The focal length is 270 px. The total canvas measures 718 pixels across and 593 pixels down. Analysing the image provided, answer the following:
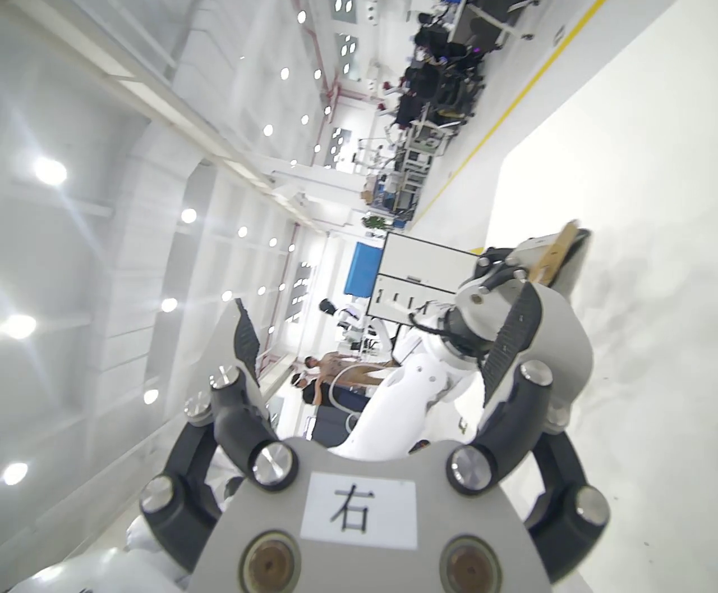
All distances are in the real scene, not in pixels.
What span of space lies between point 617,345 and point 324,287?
20.234 ft

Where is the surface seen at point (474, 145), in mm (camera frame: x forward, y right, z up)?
(3491, 1477, 1828)

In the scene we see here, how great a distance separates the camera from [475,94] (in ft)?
13.15

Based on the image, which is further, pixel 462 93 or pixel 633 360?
pixel 462 93

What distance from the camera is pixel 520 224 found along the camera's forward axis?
19.29 inches

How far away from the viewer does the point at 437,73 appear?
383.9 centimetres

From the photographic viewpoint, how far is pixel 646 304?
0.760 ft

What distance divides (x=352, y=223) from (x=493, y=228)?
5.79 meters

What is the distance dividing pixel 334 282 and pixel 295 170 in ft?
8.32

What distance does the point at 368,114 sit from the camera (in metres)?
6.17

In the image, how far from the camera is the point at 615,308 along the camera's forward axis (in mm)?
265

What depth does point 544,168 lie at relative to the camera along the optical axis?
444mm

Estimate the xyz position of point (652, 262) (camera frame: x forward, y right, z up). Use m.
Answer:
(0.234, 0.270, 0.019)

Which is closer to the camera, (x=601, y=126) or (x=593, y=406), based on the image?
(x=593, y=406)

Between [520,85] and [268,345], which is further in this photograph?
[268,345]

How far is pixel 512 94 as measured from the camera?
100.00 inches

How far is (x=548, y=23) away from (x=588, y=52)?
981 mm
